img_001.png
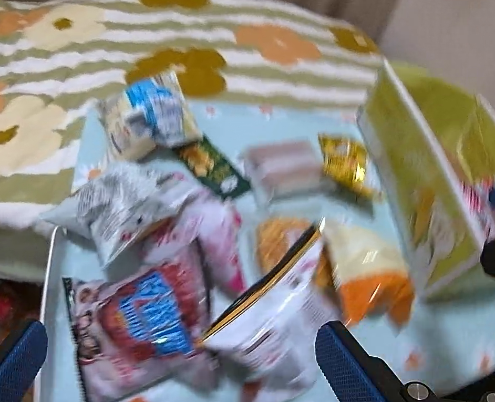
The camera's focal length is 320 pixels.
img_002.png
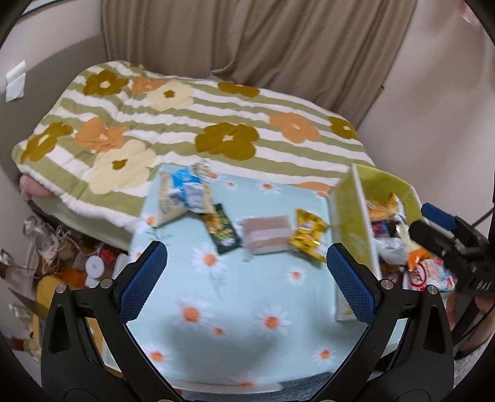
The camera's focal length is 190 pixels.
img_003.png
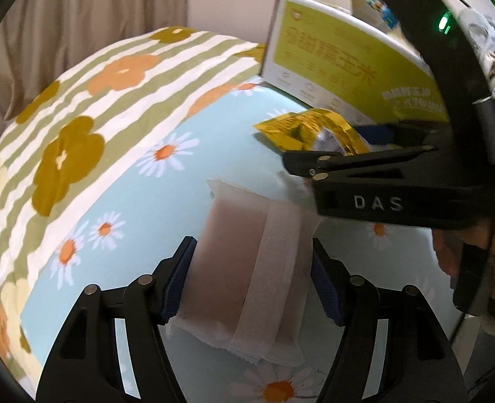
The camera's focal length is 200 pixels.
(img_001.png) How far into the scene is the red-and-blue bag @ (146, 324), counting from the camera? 21.5 centimeters.
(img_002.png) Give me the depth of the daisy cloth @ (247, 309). 28.7 centimeters.
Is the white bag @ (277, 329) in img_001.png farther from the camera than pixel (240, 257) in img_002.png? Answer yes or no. No.
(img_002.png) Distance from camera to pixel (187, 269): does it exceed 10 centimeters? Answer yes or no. Yes.
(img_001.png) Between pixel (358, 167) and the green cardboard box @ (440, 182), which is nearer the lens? The green cardboard box @ (440, 182).
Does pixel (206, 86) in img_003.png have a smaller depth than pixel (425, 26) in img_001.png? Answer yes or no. Yes.
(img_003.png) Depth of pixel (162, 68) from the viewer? 56.2 centimeters.
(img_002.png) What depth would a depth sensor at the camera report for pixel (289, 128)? 99.7 centimeters.
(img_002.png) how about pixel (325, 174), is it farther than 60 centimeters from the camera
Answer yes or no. Yes.
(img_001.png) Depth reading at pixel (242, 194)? 39.0 centimeters.
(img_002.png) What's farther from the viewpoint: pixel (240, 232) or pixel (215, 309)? Pixel (240, 232).
